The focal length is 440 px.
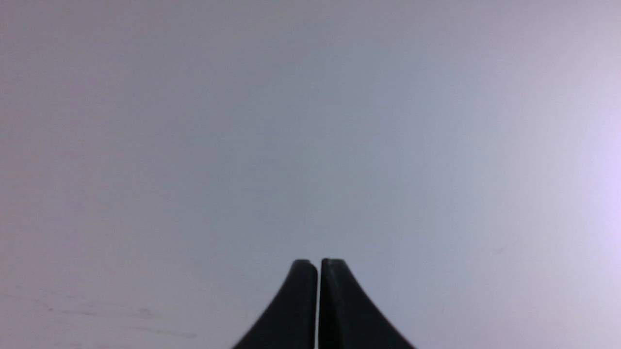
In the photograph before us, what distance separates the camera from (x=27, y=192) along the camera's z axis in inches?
14.16

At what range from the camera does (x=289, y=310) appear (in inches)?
3.39

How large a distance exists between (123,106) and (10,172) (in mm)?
108

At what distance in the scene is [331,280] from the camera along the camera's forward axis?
0.329 ft

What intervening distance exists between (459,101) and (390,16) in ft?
0.294

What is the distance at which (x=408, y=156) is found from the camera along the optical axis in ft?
1.172

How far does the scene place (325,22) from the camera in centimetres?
36.0

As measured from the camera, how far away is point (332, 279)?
10.1cm

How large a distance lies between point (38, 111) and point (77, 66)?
0.049 meters

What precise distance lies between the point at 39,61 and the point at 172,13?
11.7 centimetres

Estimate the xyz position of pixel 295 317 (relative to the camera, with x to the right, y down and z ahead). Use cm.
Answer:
(-0.3, 2.6, 8.4)

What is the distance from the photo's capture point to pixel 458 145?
0.358 m

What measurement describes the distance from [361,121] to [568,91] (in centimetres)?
17.1

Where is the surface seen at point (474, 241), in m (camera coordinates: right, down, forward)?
(0.132, 0.050, 0.357)

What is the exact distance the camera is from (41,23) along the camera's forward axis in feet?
1.195

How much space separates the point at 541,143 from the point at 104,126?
35.6 cm

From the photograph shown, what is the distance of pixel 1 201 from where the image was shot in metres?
0.360

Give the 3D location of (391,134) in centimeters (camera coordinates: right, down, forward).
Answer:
(6.5, -3.7, 35.7)
